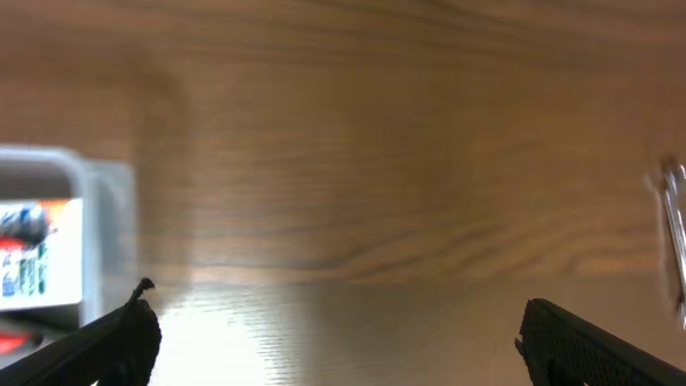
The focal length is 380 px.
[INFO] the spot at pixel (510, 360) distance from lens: 37.0 cm
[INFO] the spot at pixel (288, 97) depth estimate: 31.8 cm
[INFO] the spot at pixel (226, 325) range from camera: 33.1 cm
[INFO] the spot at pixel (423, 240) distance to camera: 34.6 cm
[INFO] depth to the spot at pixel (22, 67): 28.9 cm
